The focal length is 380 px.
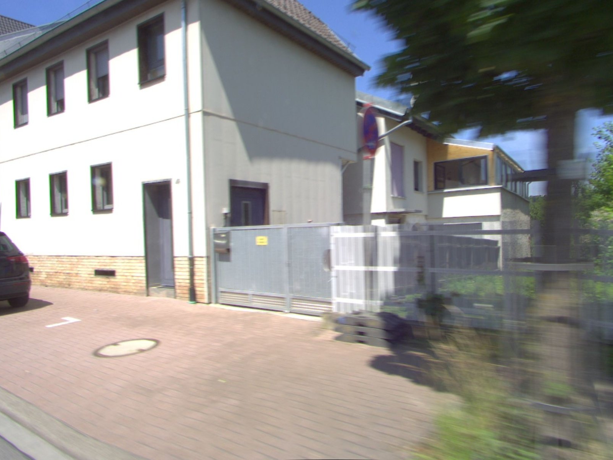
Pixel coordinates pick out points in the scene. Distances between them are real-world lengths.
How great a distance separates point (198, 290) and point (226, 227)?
4.53 ft

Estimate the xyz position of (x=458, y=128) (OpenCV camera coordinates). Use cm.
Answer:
(103, -67, 252)

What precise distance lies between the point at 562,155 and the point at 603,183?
0.78ft

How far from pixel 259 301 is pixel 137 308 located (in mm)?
2480

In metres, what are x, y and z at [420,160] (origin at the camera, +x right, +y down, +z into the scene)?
(4.67, -2.72, 15.11)

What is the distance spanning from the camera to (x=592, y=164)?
176 centimetres

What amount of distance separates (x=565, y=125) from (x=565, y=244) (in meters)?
0.59

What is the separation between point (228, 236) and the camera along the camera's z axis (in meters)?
7.67

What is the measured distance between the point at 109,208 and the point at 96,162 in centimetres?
115

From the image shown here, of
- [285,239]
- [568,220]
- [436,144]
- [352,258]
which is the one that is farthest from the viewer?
[285,239]

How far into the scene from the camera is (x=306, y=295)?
21.0 feet

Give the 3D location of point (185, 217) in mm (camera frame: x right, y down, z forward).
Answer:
(-2559, -259, 8164)

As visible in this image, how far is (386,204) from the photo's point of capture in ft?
41.4

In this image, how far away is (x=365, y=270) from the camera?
16.8 ft

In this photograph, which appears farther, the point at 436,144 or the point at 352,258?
the point at 352,258

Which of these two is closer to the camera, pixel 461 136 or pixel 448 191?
pixel 461 136

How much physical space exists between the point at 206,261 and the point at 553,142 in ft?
22.6

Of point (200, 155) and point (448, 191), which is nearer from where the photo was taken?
point (200, 155)

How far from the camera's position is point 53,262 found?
1114 centimetres

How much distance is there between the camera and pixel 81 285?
10.4m

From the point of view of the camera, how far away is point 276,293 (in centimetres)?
687

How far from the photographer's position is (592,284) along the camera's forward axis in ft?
5.67

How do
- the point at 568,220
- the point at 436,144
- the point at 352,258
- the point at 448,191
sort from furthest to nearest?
the point at 448,191 > the point at 352,258 > the point at 436,144 > the point at 568,220
